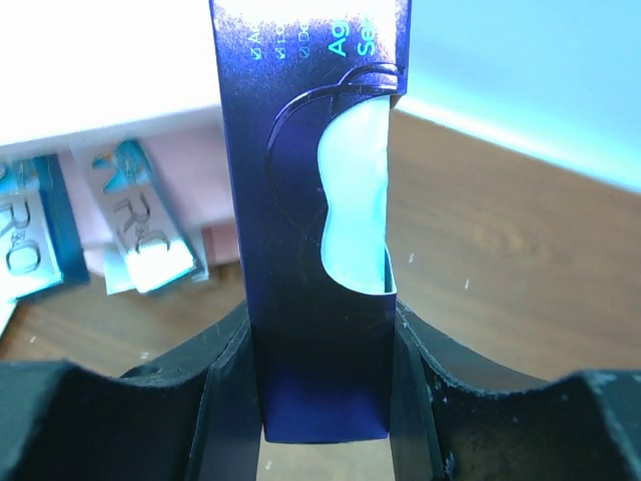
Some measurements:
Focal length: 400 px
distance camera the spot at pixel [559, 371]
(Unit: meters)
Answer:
0.533 meters
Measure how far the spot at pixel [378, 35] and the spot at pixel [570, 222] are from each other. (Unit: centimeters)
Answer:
61.0 centimeters
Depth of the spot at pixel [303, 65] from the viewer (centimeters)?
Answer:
9.0 centimeters
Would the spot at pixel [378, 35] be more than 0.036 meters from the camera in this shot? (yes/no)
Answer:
yes
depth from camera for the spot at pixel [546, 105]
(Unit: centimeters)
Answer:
55.5 centimeters
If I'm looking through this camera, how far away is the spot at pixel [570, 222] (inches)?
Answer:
23.1 inches
